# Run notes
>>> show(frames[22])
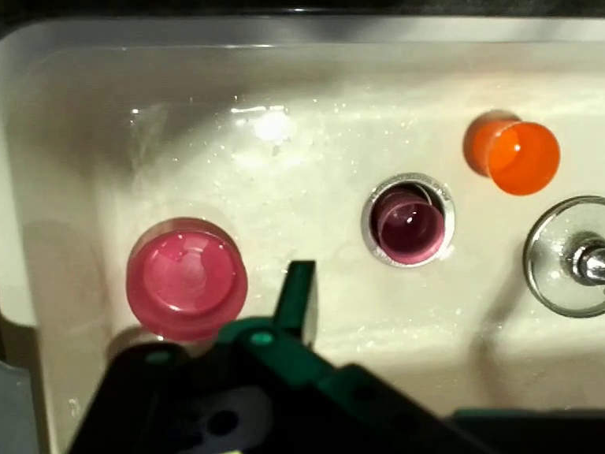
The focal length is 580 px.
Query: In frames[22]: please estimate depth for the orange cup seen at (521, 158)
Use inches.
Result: I'd say 23.8 inches.
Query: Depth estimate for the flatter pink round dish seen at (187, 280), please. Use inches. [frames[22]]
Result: The flatter pink round dish seen at (187, 280) sits about 25.5 inches away.
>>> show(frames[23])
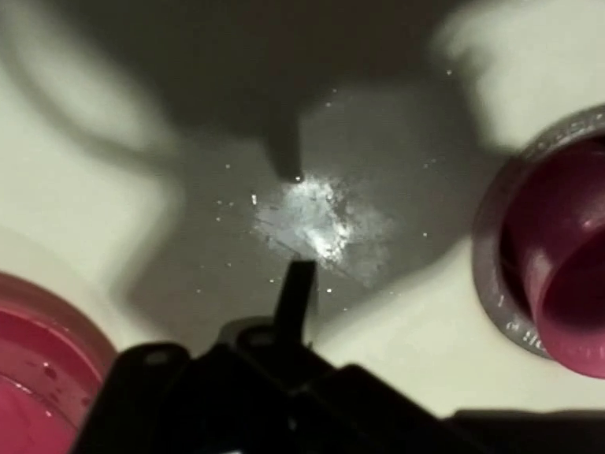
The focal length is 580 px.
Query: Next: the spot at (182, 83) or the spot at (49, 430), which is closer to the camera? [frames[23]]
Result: Looks like the spot at (182, 83).
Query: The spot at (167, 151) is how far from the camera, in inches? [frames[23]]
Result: Roughly 7.9 inches.
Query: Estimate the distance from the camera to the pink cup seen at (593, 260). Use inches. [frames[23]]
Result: 8.5 inches, roughly.
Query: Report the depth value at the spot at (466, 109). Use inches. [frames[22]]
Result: Depth: 24.9 inches.
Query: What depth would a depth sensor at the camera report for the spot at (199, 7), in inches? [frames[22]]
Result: It's roughly 17.3 inches from the lens.
